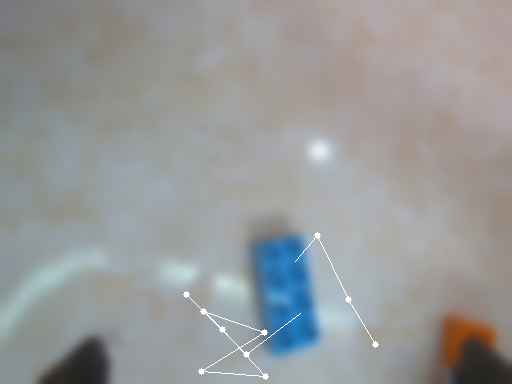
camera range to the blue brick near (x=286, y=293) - 0.230m
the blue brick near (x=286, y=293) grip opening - 0.035m
